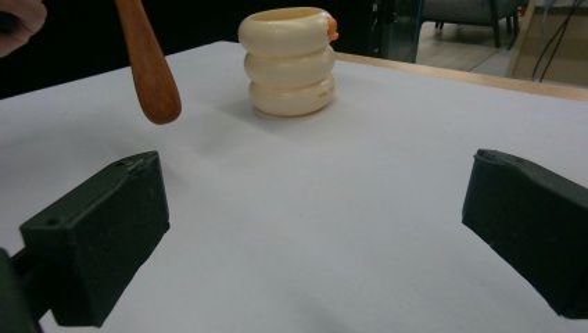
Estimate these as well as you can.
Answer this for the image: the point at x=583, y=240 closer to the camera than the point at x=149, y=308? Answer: yep
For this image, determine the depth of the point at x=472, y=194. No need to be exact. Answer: 0.09m
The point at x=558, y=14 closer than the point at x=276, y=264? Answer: nope
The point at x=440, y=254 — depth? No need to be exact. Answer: 0.17m
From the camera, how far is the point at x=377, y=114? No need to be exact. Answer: 0.33m
